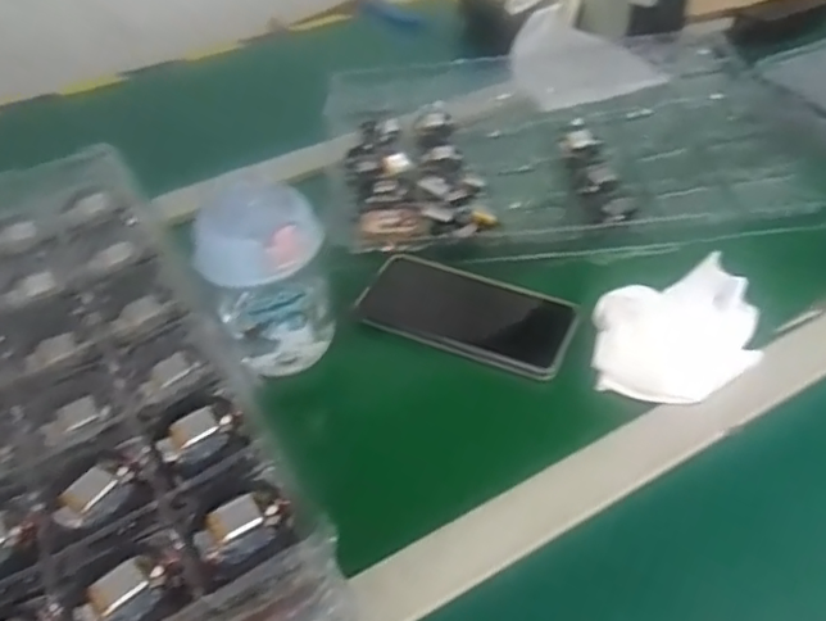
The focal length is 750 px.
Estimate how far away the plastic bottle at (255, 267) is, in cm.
51.3
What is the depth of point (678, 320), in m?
0.54
